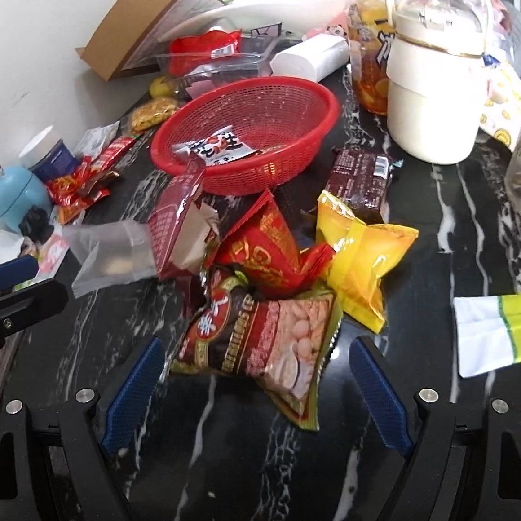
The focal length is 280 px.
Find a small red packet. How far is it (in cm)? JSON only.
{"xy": [258, 244], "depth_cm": 13.7}
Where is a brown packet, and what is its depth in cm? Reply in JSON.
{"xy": [279, 343], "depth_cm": 12.6}
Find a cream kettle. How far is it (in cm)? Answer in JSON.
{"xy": [436, 66], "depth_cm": 13.7}
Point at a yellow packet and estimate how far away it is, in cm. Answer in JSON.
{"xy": [366, 250], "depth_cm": 15.3}
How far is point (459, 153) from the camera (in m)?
0.193
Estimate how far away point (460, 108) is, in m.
0.154
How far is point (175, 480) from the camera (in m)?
0.132
